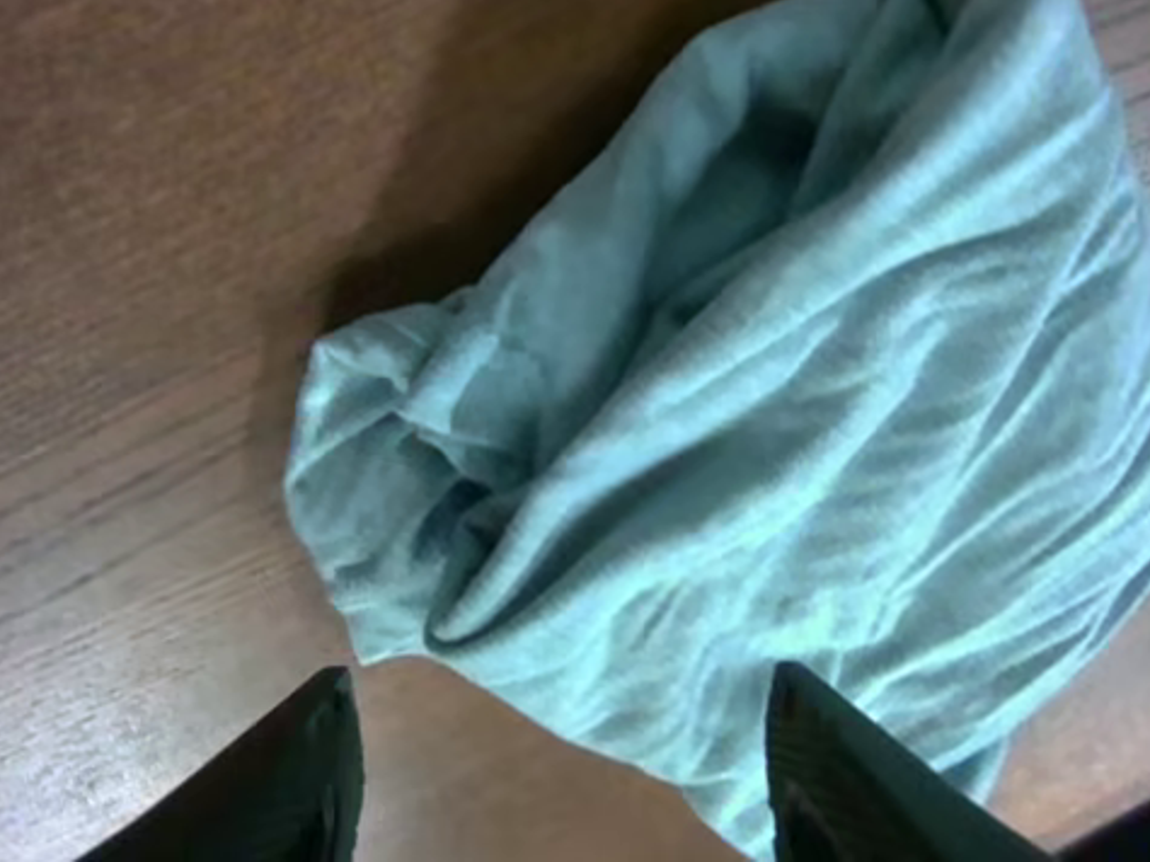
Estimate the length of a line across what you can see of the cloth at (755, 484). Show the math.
Real size ≈ 16.5 cm
Edges: (497, 691), (1137, 178)
Size in the image = √((1137 − 497)² + (691 − 178)²) = 820 px
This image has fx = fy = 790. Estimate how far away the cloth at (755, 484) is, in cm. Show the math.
Distance = focal length × real size ÷ size in the image = 790 × 16.5 ÷ 820 = 15.9 cm
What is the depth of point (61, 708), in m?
0.18
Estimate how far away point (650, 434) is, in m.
0.14
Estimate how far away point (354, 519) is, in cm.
16.4
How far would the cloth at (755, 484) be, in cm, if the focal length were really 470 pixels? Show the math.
Distance = focal length × real size ÷ size in the image = 470 × 16.5 ÷ 820 = 9.5 cm
